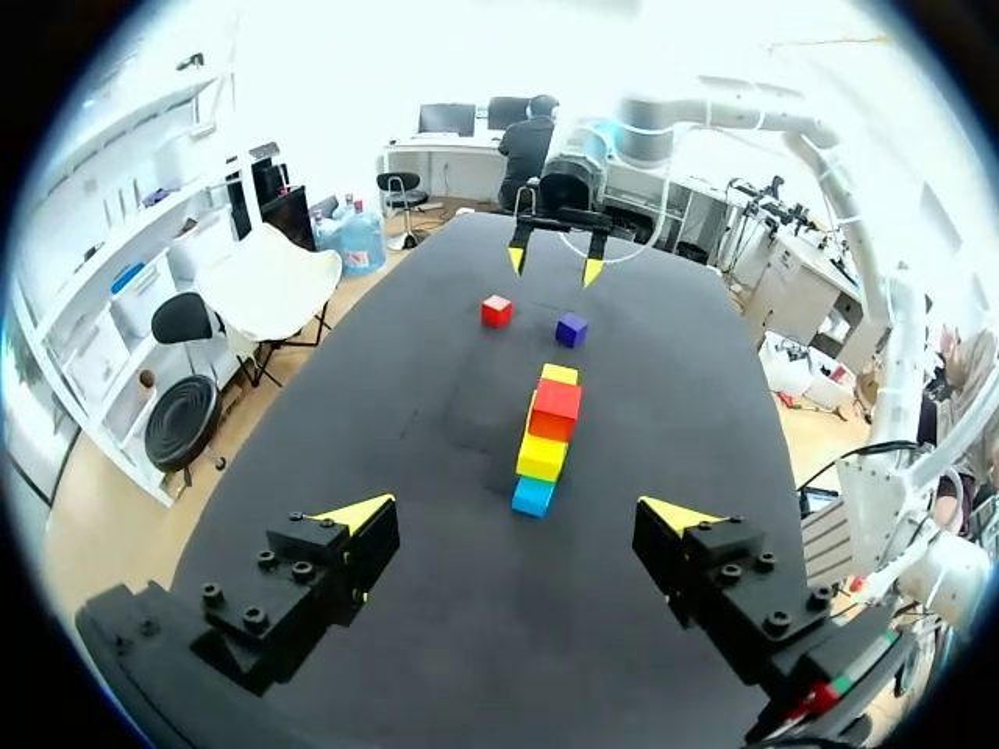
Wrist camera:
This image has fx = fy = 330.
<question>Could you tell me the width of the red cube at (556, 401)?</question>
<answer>About 0.030 m</answer>
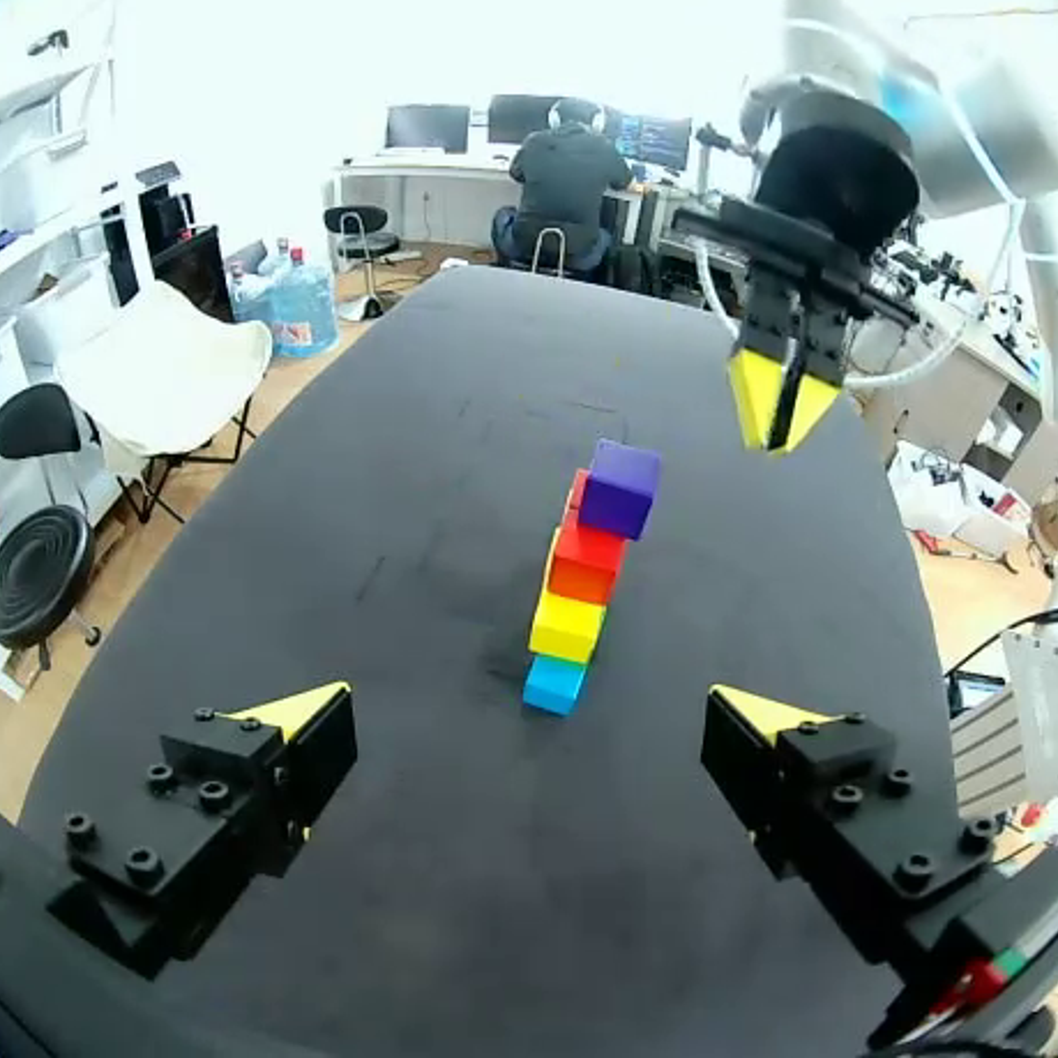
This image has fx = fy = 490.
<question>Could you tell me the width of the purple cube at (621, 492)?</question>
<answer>About 0.030 m</answer>
